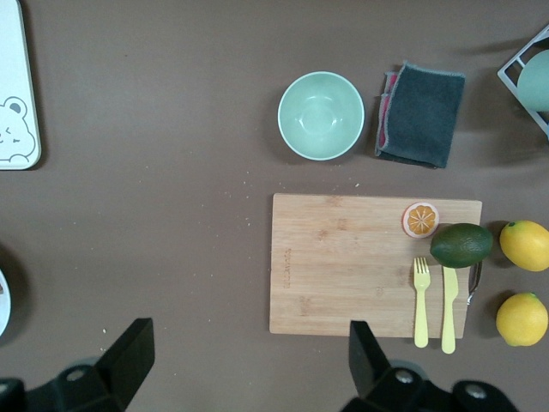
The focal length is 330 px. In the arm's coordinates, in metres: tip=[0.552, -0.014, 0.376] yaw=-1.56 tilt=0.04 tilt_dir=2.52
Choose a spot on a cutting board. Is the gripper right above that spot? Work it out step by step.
Cutting board: pixel (344, 253)
Where the gripper would land: (273, 210)
Error right in the picture ≈ 0.113 m
Error up in the picture ≈ -0.071 m
Picture right, in the arm's axes = (cos(yaw), sin(yaw)) = (cos(-1.56), sin(-1.56)) = (0.011, -1.000)
Picture up, in the arm's axes = (-sin(yaw), cos(yaw)) = (1.000, 0.011)
Move = error right × picture right + error up × picture up = 0.113 × (0.011, -1.000) + (-0.071) × (1.000, 0.011) = (-0.070, -0.114) m
New position = tip + move = (0.552, -0.014) + (-0.070, -0.114) = (0.482, -0.128) m
Distance to move = √((-0.070)² + (-0.114)²) = 0.134 m
Lined up (within 0.02 m)? 0.134 ≥ 0.02, so no
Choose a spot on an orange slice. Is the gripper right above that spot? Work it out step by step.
Orange slice: pixel (420, 218)
Where the gripper would land: (273, 210)
Error right in the picture ≈ 0.230 m
Error up in the picture ≈ -0.013 m
Picture right, in the arm's axes = (cos(yaw), sin(yaw)) = (cos(-1.56), sin(-1.56)) = (0.011, -1.000)
Picture up, in the arm's axes = (-sin(yaw), cos(yaw)) = (1.000, 0.011)
Move = error right × picture right + error up × picture up = 0.230 × (0.011, -1.000) + (-0.013) × (1.000, 0.011) = (-0.010, -0.230) m
New position = tip + move = (0.552, -0.014) + (-0.010, -0.230) = (0.542, -0.244) m
Distance to move = √((-0.010)² + (-0.230)²) = 0.230 m
Lined up (within 0.02 m)? 0.230 ≥ 0.02, so no
